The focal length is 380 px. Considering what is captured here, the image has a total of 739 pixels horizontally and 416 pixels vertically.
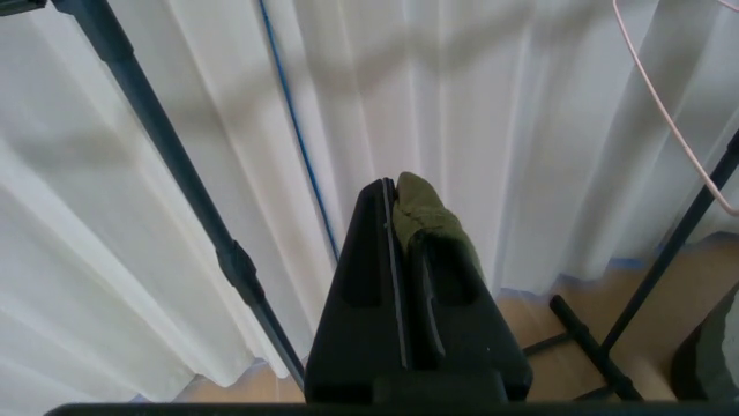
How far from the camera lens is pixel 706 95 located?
2.644 ft

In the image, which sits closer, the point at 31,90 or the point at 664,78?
the point at 31,90

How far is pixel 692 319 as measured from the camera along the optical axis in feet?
3.688

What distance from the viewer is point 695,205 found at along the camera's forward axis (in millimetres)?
652

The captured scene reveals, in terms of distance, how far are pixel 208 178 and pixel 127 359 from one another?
64.6 centimetres

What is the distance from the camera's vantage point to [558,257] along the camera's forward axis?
41.73 inches

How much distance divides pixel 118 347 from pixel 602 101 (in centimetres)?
123.5

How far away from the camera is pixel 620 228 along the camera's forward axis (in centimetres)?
104.6

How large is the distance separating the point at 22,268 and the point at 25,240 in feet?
0.204

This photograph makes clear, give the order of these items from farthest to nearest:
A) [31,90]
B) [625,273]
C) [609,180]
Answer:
1. [625,273]
2. [609,180]
3. [31,90]

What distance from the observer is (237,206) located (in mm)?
723

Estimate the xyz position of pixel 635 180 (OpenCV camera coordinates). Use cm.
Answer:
(67.1, -6.8, 92.1)

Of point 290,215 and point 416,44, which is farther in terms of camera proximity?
point 290,215

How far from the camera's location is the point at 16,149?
51.7 centimetres

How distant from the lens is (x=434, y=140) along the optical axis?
730 mm

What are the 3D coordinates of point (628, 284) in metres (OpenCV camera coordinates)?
(0.863, 0.254, 1.215)

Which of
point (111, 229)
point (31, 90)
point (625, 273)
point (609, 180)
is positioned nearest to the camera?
point (31, 90)

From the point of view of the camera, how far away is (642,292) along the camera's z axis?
826 millimetres

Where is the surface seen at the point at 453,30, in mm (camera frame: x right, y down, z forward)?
(141, -289, 604)

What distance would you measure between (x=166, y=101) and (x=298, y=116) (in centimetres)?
19.1

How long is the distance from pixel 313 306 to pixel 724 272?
4.396 feet

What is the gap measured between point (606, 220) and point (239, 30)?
1.026m
